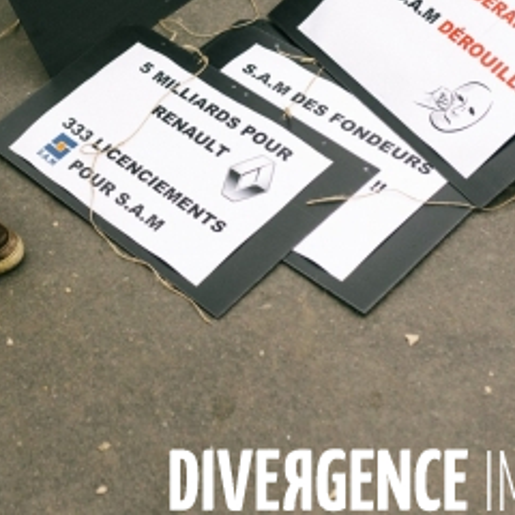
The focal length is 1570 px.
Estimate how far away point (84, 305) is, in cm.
262.8
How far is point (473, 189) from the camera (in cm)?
266.3
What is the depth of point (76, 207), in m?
2.76
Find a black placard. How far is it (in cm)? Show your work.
Position in the image: (252, 247)
Edges: (33, 97), (307, 230)
Size in pixels = √((307 − 33)² + (230 − 97)²) = 305 px
Real size ≈ 51.9 cm
Distance = focal length × real size / size in pixels = 1570 × 51.9 / 305 = 267.2 cm
